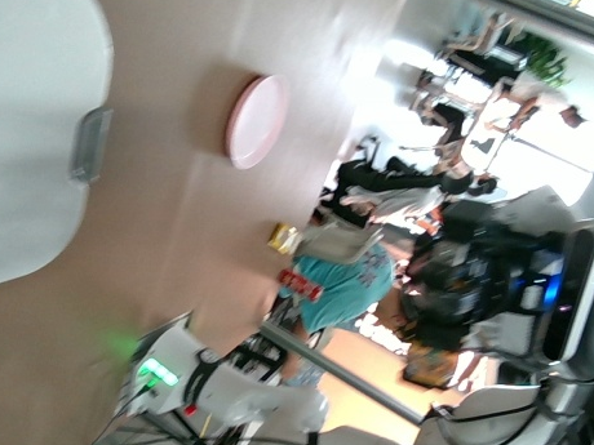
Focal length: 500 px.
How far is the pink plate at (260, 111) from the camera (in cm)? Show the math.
True size ≈ 18.7 cm
Edge pixels: (234, 166), (279, 76)
Apparent size = √((279 - 234)² + (166 - 76)²) = 101 px
Depth = focal length × true size / apparent size = 500 × 18.7 / 101 = 92.6 cm
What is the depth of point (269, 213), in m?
1.307
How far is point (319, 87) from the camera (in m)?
1.165
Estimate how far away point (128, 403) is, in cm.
107.7
